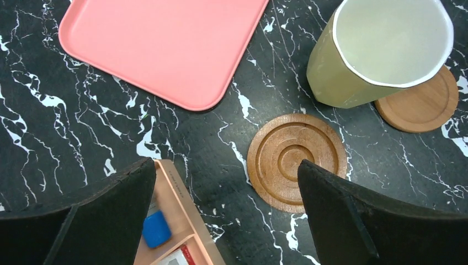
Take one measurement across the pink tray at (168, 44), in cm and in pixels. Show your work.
Real span ≈ 20.8 cm
Edge pixels: (71, 55), (242, 55)
Apparent span = 242 − 71 = 171 px
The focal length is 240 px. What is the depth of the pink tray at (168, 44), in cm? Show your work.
Distance = focal length × real span ÷ apparent span = 240 × 20.8 ÷ 171 = 29.2 cm
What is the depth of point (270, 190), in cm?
26.5
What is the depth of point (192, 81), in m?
0.28
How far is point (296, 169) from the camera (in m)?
0.27
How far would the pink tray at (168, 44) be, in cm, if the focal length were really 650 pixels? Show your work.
Distance = focal length × real span ÷ apparent span = 650 × 20.8 ÷ 171 = 79.1 cm
